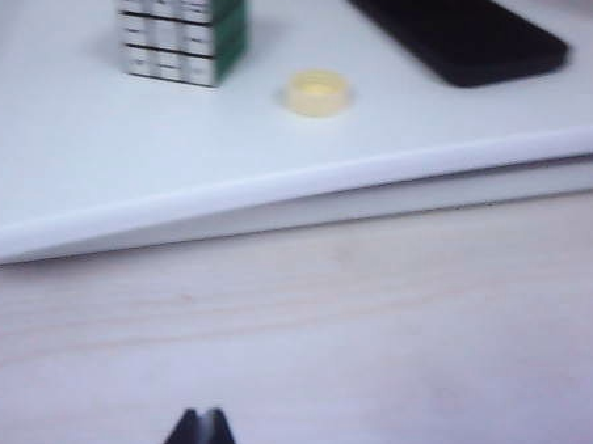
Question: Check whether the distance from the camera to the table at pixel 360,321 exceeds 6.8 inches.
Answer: Yes.

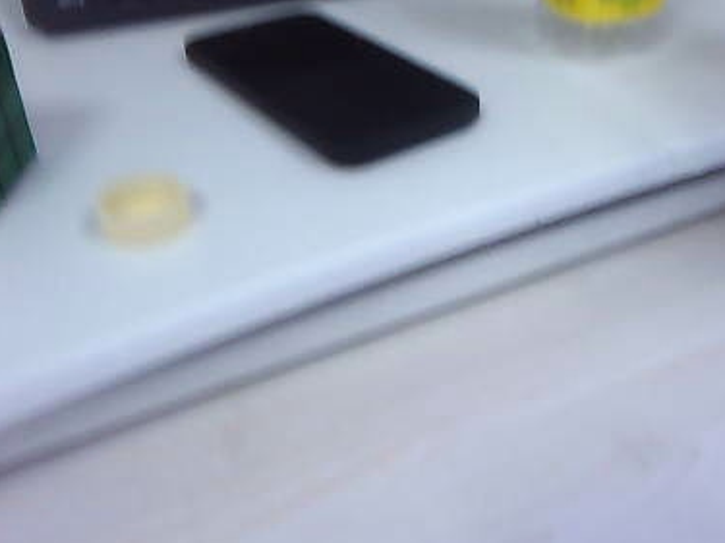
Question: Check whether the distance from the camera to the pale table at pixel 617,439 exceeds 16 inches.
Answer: No.

